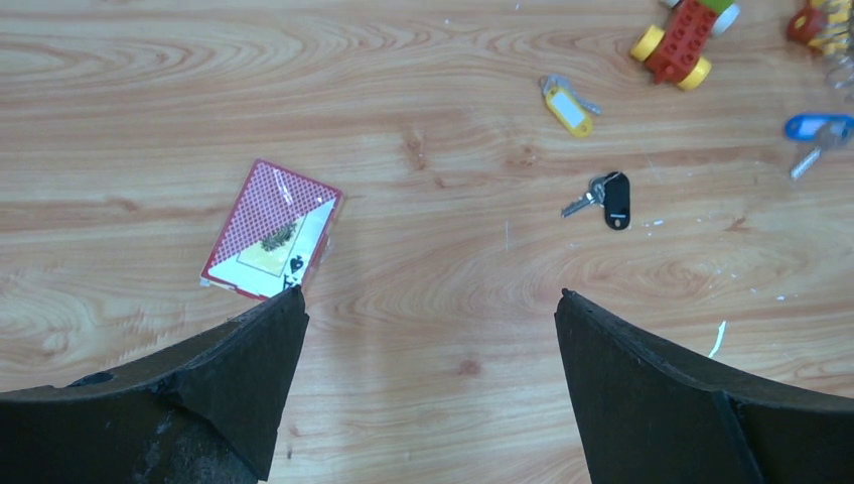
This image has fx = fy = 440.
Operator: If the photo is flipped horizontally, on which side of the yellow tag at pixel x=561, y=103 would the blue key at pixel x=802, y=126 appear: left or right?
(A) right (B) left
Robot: B
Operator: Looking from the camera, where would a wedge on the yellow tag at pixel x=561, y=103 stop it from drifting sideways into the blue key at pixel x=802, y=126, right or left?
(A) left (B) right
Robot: B
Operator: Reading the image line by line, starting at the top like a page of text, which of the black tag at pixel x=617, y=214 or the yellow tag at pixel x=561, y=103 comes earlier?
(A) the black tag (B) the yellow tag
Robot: B
